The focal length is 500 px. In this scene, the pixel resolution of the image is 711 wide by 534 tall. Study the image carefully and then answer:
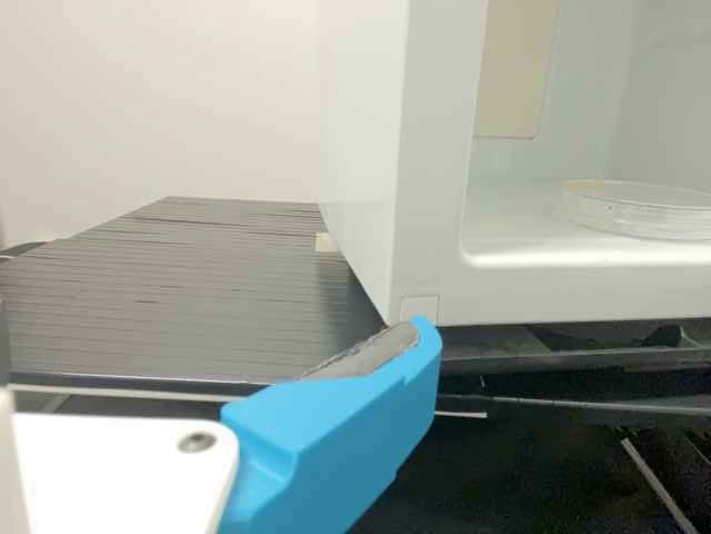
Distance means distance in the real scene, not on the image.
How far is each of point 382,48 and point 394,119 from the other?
0.04 m

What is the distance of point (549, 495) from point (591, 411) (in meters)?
0.15

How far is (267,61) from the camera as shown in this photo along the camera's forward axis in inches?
39.12

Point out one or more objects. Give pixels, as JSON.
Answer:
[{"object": "clear dish", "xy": [642, 208]}]

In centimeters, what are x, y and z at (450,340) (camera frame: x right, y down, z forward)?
(5.0, 3.9, 26.5)

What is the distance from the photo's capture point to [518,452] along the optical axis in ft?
1.36

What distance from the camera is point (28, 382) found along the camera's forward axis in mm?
271

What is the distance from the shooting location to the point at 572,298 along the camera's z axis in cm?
24.5

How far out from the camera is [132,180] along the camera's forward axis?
1.08 m

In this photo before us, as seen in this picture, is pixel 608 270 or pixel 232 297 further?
pixel 232 297

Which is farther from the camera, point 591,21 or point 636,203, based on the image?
point 591,21

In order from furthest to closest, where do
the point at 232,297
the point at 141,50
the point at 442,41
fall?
the point at 141,50
the point at 232,297
the point at 442,41

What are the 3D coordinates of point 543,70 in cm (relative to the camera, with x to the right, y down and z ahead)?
(18.1, -18.7, 48.2)

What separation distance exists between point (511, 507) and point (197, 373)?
0.24 meters

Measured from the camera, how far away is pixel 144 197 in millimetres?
1086

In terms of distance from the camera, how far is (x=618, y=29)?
0.48 meters

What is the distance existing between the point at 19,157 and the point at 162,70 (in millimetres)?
372

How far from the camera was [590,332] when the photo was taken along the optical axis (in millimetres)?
279
